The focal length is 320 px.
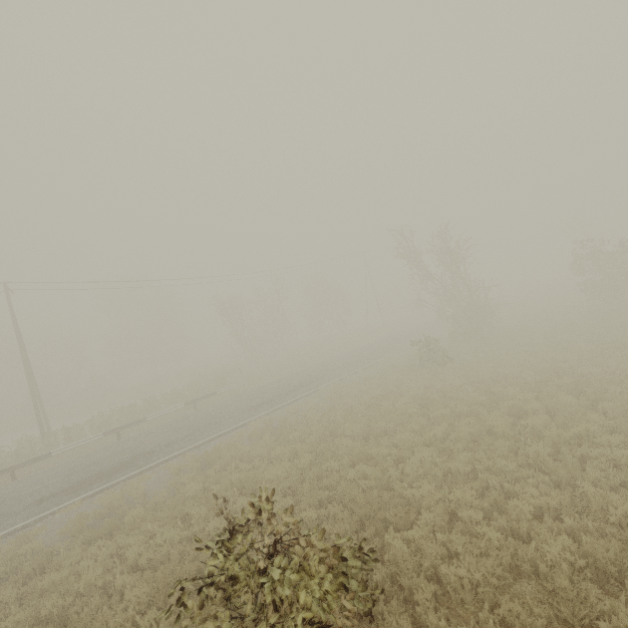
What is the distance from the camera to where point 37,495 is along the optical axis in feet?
45.0

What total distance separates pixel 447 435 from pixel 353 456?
131 inches

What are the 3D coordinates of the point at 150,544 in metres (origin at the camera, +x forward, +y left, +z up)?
(9.00, 4.63, -6.54)

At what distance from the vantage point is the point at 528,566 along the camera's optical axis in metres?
5.50

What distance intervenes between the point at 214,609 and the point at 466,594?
4.30 m

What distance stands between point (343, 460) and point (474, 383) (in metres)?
8.22

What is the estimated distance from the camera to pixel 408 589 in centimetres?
575

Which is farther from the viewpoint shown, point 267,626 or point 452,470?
point 452,470

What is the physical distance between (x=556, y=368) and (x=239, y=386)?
22425 millimetres

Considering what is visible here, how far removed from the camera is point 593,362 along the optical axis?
45.5ft

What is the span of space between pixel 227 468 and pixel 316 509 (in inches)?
191

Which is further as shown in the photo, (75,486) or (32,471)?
(32,471)

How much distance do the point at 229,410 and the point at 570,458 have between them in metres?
17.3

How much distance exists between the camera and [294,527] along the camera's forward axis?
4.11 meters

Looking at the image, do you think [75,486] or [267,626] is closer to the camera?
[267,626]

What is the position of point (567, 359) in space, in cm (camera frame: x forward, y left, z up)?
(1462, -1167, -212)

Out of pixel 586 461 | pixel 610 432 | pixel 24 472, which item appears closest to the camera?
pixel 586 461

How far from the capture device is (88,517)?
33.6 feet

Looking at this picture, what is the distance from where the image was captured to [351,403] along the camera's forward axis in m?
16.5

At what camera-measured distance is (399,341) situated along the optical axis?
3127 centimetres

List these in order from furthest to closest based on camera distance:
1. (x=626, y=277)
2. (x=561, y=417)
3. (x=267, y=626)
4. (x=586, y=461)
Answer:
1. (x=626, y=277)
2. (x=561, y=417)
3. (x=586, y=461)
4. (x=267, y=626)
